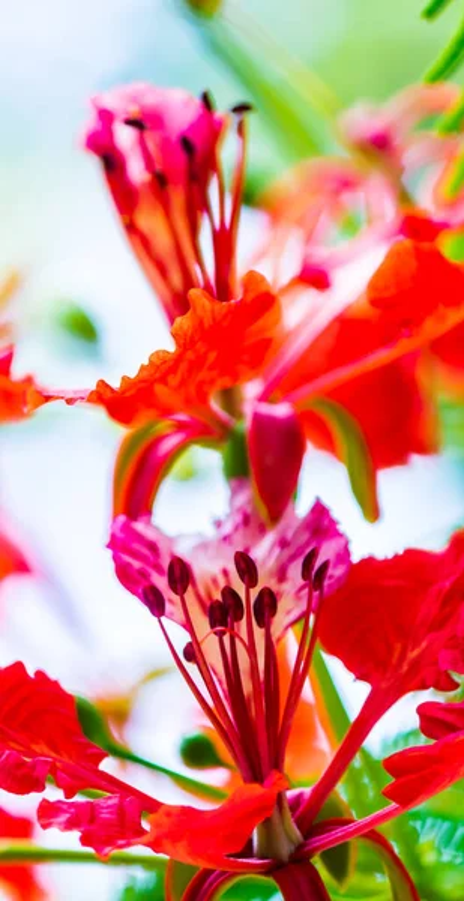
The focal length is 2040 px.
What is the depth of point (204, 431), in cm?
41.2
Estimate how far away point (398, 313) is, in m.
0.389
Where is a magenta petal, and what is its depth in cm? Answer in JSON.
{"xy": [275, 455], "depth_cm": 38.7}
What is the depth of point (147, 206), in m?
0.411
